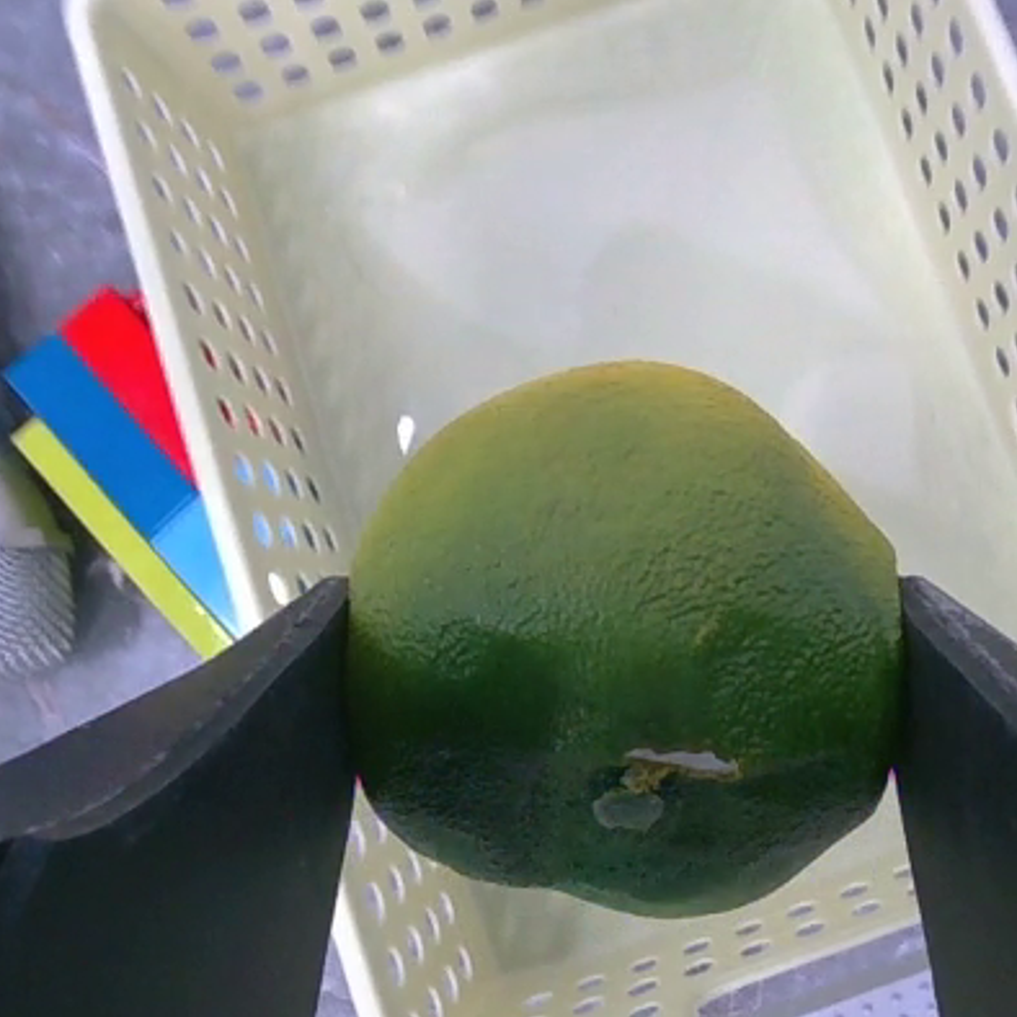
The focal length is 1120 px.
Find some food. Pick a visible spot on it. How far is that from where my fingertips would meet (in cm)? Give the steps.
Where the fingertips would meet: pixel (628, 599), depth ≈ 15.0 cm
Food: pixel (625, 664), depth ≈ 11.4 cm
Ahead = object depth - fingertip depth = 11.4 - 15.0 = -3.6 cm
Right of the fingertips ≈ 0.0 cm
Down from the fingertips ≈ 0.3 cm
Distance = √(ahead² + right² + down²) = √((-3.6)² + 0.0² + 0.3²) = 3.6 cm
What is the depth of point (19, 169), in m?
0.347
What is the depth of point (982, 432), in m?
0.329
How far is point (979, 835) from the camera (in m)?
0.099
